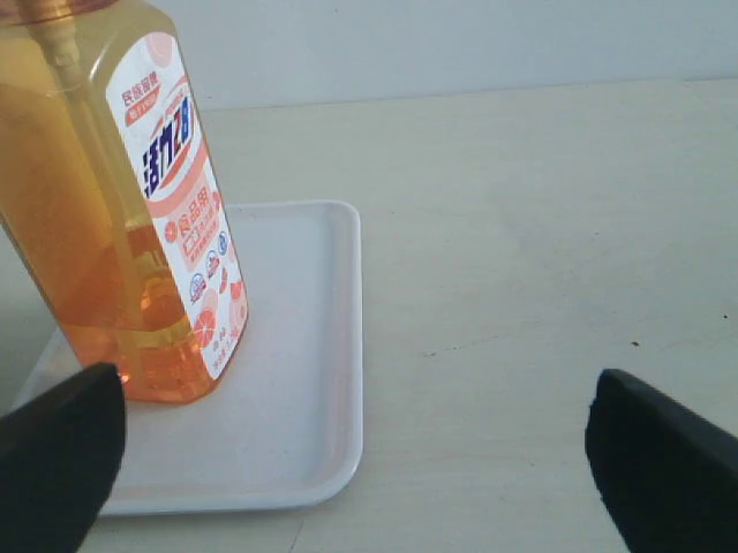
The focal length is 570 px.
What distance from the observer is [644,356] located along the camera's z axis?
1.124 feet

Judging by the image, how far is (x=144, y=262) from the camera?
270 millimetres

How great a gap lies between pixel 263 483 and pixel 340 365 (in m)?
0.084

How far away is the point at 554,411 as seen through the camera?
0.315 meters

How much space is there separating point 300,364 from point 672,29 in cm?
57.1

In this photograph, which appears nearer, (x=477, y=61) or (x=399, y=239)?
(x=399, y=239)

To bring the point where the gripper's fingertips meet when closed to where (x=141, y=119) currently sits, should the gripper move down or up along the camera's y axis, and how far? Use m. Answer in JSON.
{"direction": "up", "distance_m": 0.089}

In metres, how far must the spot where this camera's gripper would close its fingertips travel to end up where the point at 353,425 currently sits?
0.200

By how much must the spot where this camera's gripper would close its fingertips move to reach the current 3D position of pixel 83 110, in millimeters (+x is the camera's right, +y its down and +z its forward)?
(-110, -88, 104)

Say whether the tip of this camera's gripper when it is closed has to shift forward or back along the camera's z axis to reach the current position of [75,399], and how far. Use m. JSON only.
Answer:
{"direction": "back", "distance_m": 0.022}

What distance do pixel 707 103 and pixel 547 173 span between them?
24.3cm

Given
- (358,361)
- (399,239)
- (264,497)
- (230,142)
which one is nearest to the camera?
(264,497)

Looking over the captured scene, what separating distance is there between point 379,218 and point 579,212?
16.4 cm

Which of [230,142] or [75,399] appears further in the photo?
[230,142]

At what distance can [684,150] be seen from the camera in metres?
0.540

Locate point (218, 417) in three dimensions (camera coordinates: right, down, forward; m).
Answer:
(-0.085, 0.094, 0.325)

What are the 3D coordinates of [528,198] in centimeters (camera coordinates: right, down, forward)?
(13.9, -4.7, 49.0)

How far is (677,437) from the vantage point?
0.299 feet

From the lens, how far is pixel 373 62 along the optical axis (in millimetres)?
657

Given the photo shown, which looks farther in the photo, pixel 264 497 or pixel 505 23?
pixel 505 23

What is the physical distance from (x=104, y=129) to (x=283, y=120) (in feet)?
1.424

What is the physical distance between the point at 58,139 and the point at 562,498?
27.6 centimetres

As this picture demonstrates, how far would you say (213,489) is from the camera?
29.0cm

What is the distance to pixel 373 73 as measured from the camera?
26.17 inches

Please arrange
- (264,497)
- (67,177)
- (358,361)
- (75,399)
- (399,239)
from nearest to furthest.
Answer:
(75,399), (67,177), (264,497), (358,361), (399,239)

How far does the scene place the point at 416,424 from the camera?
0.314 metres

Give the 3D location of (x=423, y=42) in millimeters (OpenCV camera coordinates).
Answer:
(63, -238, 644)
